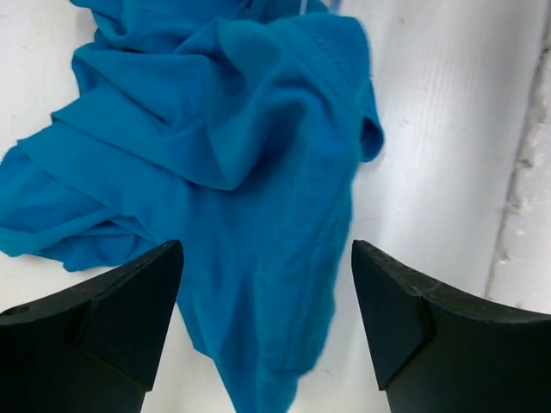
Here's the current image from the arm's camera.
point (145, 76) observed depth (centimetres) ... 26
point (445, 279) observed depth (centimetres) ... 29
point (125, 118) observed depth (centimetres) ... 26
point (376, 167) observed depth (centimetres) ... 29
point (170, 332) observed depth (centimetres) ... 32
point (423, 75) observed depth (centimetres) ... 28
